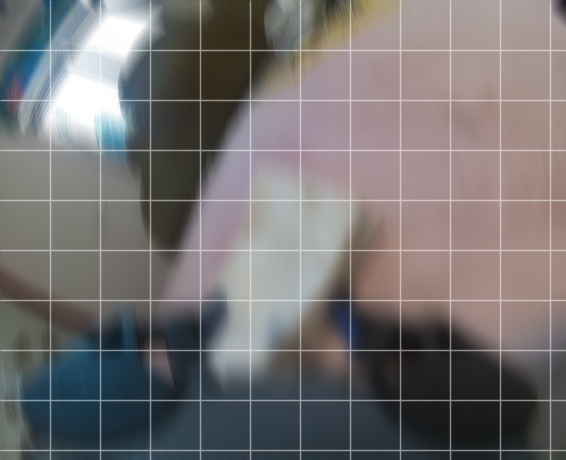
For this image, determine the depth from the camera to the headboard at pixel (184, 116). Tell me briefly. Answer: Depth: 1.38 metres.
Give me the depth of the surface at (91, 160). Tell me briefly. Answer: 1.29 metres, roughly.
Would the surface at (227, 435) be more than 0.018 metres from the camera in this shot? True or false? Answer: true
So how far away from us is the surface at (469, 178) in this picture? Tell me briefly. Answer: Around 0.10 metres.
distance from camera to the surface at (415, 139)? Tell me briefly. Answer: The surface at (415, 139) sits about 0.14 metres away.
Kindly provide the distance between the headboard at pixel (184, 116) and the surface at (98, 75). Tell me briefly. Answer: I get 0.76 metres.
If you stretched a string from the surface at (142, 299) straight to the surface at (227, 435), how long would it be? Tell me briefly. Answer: The distance is about 1.90 metres.
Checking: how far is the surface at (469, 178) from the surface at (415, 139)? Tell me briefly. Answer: Close to 0.05 metres.
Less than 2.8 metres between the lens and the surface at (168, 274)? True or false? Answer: true
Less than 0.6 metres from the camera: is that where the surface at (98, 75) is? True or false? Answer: false
